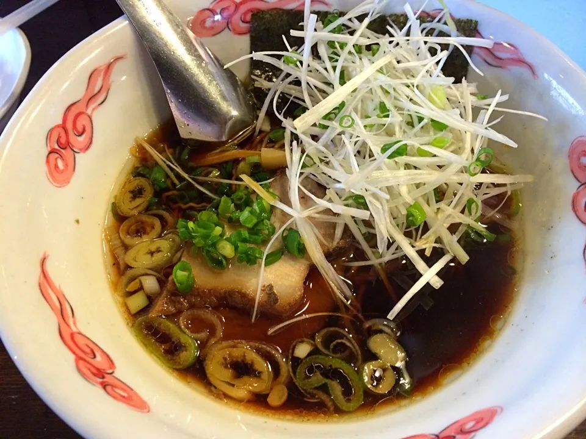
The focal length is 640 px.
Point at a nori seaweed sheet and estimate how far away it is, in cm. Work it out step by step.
Location: (294, 20)
Edge pixels: (250, 40), (472, 47)
Apparent size = √((472 - 250)² + (47 - 40)²) = 222 px
Actual size ≈ 8.8 cm
Distance = focal length × actual size / apparent size = 640 × 8.8 / 222 = 25.4 cm
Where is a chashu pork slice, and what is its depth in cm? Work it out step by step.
Location: (247, 276)
Edge pixels: (152, 314), (335, 223)
Apparent size = √((335 - 152)² + (314 - 223)²) = 204 px
Actual size ≈ 7.4 cm
Distance = focal length × actual size / apparent size = 640 × 7.4 / 204 = 23.2 cm
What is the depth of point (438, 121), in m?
0.228
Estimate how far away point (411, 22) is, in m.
0.238
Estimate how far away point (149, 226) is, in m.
0.241
